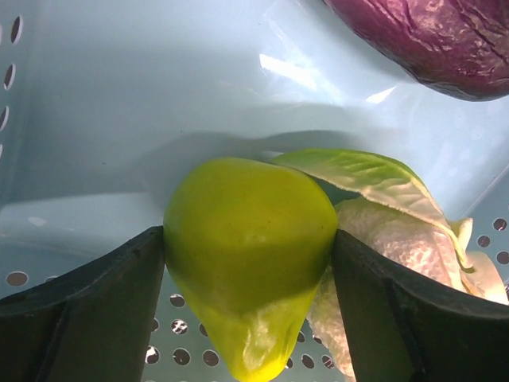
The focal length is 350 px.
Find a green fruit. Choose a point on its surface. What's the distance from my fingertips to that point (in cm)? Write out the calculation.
Where the fingertips would meet: pixel (247, 235), depth ≈ 14.9 cm
Green fruit: pixel (250, 216), depth ≈ 11.8 cm
Ahead = object depth − fingertip depth = 11.8 − 14.9 = -3.1 cm
Right of the fingertips ≈ 0.2 cm
Down from the fingertips ≈ -1.0 cm
Total distance = √(ahead² + right² + down²) = √((-3.1)² + 0.2² + (-1.0)²) = 3.3 cm
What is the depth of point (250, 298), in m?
0.12
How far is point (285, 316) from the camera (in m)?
0.12
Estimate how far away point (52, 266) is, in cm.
16.4
